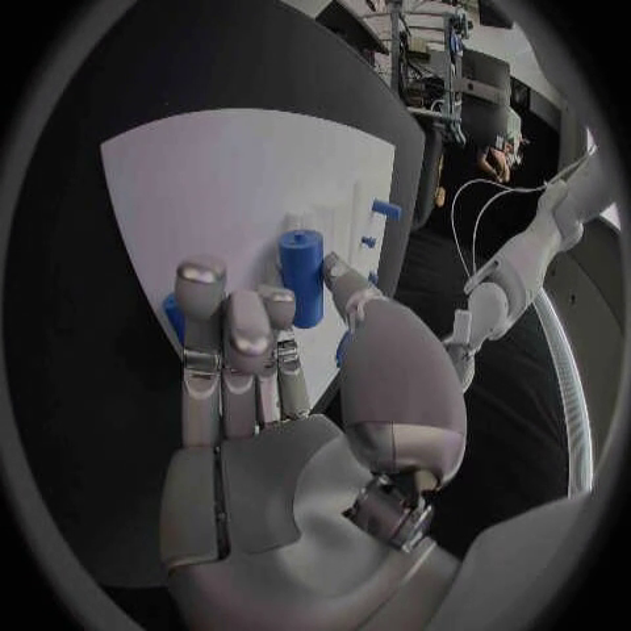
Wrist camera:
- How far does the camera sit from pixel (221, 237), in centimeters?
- 10.2 centimeters
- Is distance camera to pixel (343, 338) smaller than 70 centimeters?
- Yes
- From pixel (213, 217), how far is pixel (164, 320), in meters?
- 0.059 meters
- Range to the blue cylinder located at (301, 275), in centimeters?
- 12.7 centimeters
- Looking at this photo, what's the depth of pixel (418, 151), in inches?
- 16.0 inches
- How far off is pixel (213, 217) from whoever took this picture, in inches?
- 3.6 inches
